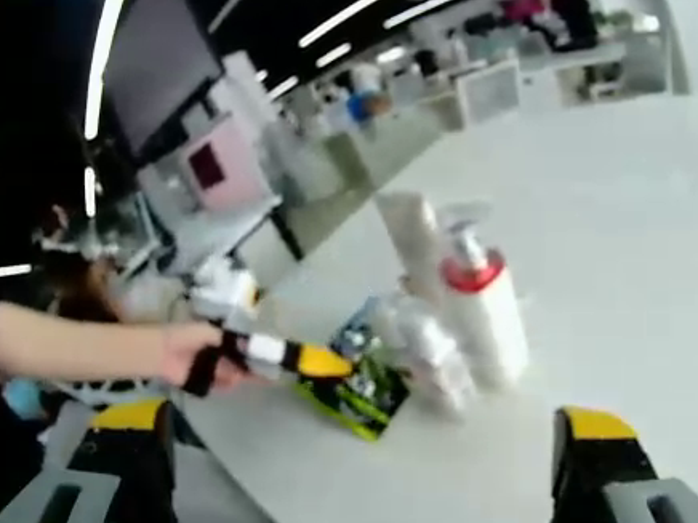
Is it pixel (301,200) or the red collar at (473,275) that's farther from the camera? Reply in plain English. Of pixel (301,200) and the red collar at (473,275), the one with the larger depth is pixel (301,200).
how far away is pixel (583,2) from the camera in this shot
Reply in plain English. Looking through the camera, pixel (583,2) is about 2.34 m away.
Quick one: depth of pixel (351,115)? Reply in plain English. The distance between the lens and pixel (351,115) is 2.95 m.
What's the camera's distance to pixel (572,154)? Reply in plain English. The z-distance from the camera to pixel (572,154) is 0.56 m.
Looking at this photo, what's the depth of pixel (420,127)? Reply in plain English. Pixel (420,127) sits 2.57 m from the camera.
